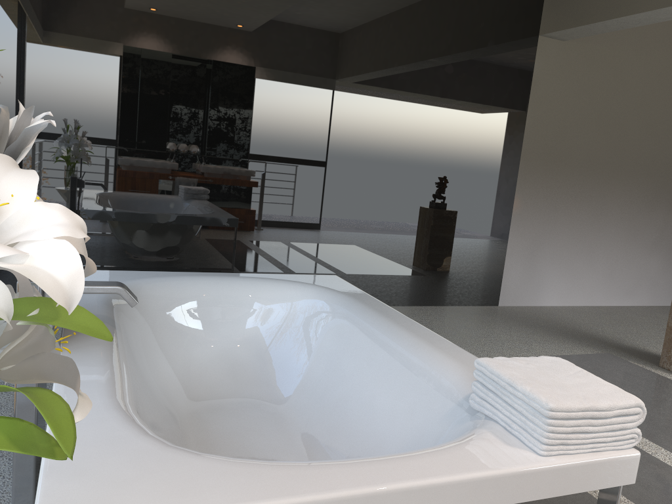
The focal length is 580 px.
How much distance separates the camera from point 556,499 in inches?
82.8

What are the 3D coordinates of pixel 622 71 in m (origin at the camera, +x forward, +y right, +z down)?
(5.22, 2.57, -1.57)

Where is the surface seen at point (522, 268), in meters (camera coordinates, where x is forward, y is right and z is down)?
(5.18, 1.66, 0.20)

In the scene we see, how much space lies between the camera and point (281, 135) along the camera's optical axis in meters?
4.13

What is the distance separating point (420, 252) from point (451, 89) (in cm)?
132

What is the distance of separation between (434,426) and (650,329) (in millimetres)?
3866

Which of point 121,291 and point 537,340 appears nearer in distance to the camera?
point 121,291

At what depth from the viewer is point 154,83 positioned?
12.3 ft

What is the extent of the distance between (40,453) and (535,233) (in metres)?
5.00

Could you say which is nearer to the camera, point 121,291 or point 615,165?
point 121,291

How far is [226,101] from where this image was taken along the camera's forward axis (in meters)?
3.94

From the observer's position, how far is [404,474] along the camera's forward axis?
1.20m

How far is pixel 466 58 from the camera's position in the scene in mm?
4593

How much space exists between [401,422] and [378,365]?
298mm

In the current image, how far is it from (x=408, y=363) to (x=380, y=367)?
0.17m

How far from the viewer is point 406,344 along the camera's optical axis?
215 centimetres

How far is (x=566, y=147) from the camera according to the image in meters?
5.13

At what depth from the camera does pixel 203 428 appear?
229 centimetres

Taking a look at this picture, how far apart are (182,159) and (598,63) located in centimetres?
368

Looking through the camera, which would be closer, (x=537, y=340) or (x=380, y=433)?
(x=380, y=433)

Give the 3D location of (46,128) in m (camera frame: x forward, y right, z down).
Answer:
(3.57, -1.77, -0.72)

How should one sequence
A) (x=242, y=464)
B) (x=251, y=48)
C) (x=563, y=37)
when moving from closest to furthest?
(x=242, y=464), (x=251, y=48), (x=563, y=37)

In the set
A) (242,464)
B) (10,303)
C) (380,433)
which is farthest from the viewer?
(380,433)
